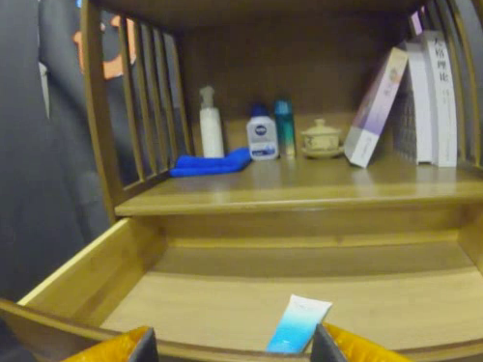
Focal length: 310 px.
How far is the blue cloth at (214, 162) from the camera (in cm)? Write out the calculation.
Real size: about 14.7 cm
Edges: (172, 168), (249, 158)
Size in pixels = sqrt((249 - 172)^2 + (168 - 158)^2) = 78 px
Depth = focal length * real size / size in pixels = 310 * 14.7 / 78 = 58.4 cm
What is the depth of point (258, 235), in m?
0.478
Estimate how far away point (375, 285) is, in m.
0.344
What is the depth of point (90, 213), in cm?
118.8
